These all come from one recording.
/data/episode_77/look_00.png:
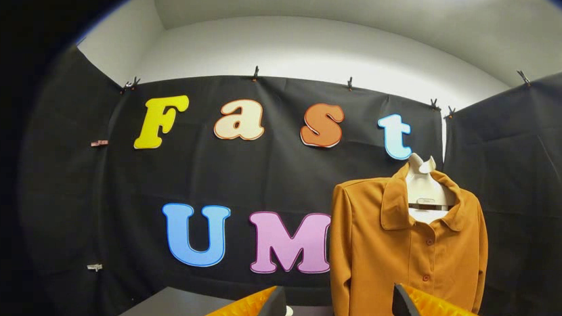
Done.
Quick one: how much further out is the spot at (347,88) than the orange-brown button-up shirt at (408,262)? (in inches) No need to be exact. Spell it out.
thirty-one inches
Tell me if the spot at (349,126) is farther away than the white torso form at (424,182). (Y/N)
Y
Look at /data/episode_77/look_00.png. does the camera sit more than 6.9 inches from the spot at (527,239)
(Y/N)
Y
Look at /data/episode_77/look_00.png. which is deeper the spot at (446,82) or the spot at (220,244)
the spot at (446,82)
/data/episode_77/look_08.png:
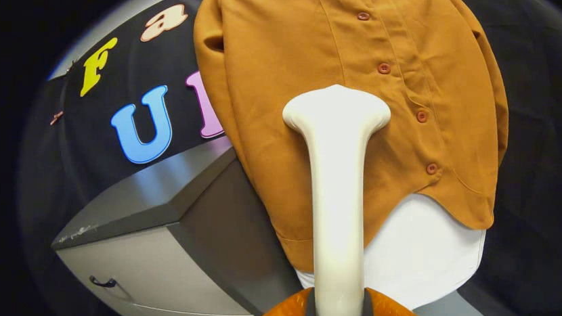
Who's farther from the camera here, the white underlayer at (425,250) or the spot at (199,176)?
the white underlayer at (425,250)
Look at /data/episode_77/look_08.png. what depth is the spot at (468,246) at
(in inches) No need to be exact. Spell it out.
ten inches
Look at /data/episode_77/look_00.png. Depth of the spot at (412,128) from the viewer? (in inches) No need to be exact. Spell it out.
forty-four inches
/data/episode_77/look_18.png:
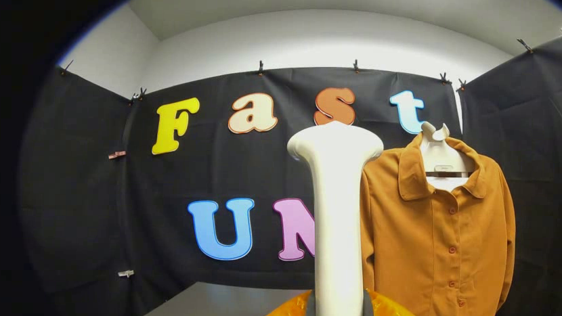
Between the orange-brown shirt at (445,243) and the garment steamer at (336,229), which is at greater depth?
the orange-brown shirt
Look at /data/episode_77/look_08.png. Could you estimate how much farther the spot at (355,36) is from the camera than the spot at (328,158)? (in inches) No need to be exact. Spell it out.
three inches
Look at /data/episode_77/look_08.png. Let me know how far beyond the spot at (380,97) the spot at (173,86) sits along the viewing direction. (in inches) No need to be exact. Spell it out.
twenty inches
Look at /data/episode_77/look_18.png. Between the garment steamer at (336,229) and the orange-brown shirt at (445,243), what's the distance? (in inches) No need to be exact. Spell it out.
sixteen inches
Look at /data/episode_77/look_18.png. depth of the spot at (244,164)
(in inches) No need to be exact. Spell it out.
thirty-nine inches
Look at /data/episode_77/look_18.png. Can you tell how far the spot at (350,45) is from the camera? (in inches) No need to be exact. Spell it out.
forty-six inches
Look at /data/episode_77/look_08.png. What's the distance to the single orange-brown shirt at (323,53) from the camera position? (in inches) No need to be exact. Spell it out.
nine inches
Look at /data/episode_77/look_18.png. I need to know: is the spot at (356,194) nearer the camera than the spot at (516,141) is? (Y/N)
Y
